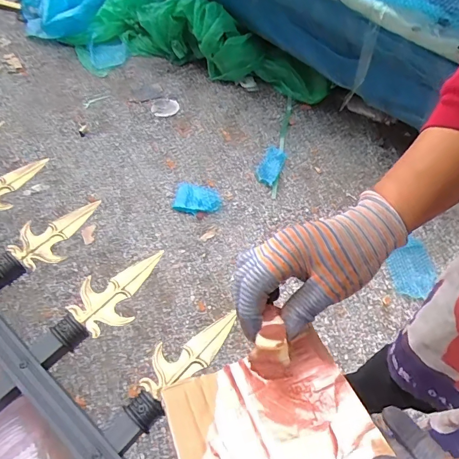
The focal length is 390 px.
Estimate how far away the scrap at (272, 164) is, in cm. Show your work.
Opposite edges: (279, 148), (262, 183)
True span ≈ 14.7 cm
Span in pixels = √((279 - 262)² + (183 - 148)²) = 39 px
Distance = focal length · true span / span in pixels = 390 · 14.7 / 39 = 147.0 cm
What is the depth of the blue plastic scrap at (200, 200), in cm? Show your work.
Opposite edges: (175, 194), (222, 204)
True span ≈ 16.7 cm
Span in pixels = √((222 - 175)² + (204 - 194)²) = 48 px
Distance = focal length · true span / span in pixels = 390 · 16.7 / 48 = 135.7 cm
